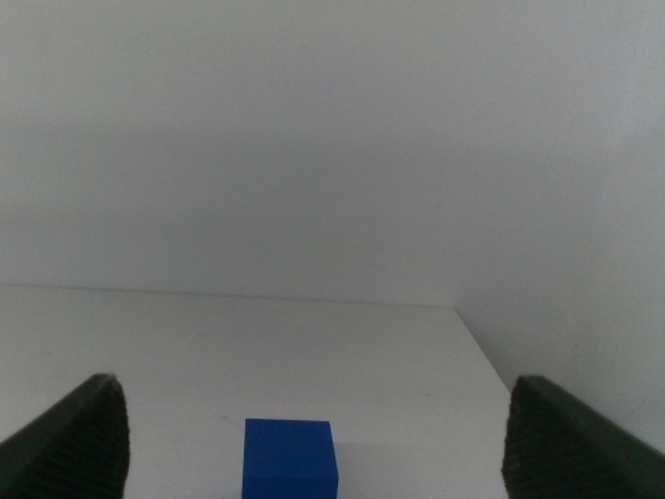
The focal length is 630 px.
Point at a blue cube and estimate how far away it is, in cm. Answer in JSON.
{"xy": [288, 458], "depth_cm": 33.9}
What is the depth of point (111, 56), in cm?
59.4
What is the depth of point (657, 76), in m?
0.57
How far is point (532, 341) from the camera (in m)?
0.70
